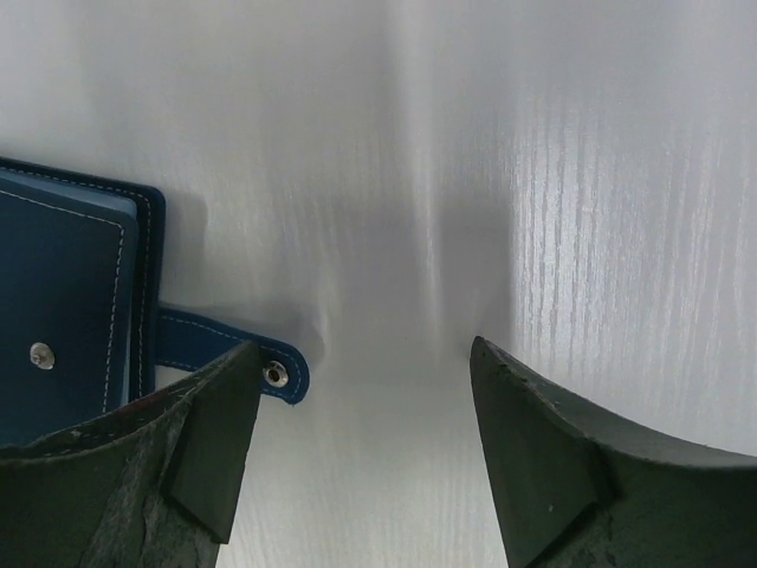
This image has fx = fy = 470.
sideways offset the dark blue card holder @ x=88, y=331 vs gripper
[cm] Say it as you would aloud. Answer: Eight centimetres left.
